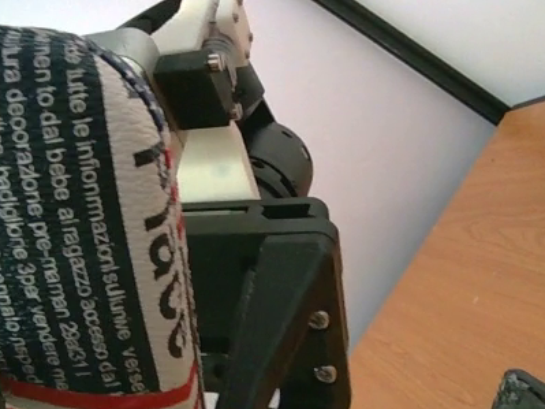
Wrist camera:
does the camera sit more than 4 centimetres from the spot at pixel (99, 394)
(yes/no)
yes

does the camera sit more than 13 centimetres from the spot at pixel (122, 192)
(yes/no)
no

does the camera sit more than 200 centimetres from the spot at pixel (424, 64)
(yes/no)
no

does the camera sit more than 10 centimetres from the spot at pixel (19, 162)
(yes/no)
no

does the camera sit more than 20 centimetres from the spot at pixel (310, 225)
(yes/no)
no

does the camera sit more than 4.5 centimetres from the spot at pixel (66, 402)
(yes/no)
yes

